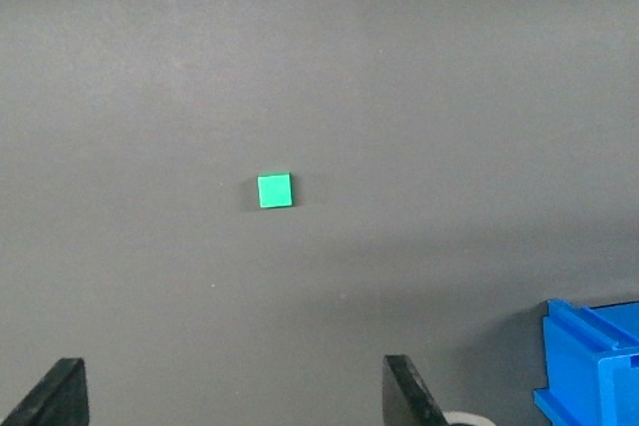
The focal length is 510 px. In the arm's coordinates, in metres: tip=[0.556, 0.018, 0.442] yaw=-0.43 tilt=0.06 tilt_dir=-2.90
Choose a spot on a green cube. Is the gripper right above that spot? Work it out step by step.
Green cube: at (274, 185)
Spot straight below the gripper: (276, 207)
Gap right in the image ≈ -0.002 m
Gap up in the image ≈ 0.026 m
Image right, in the arm's axes = (cos(yaw), sin(yaw)) = (cos(-0.43), sin(-0.43)) = (0.909, -0.417)
Image up, in the arm's axes = (-sin(yaw), cos(yaw)) = (0.417, 0.909)
Move = gap right · image right + gap up · image up = -0.002 · (0.909, -0.417) + 0.026 · (0.417, 0.909) = (0.009, 0.024) m
New position = tip + move = (0.556, 0.018) + (0.009, 0.024) = (0.565, 0.042) m
Length of the move = √(0.009² + 0.024²) = 0.026 m
Lined up (within 0.02 m)? 0.026 ≥ 0.02, so no
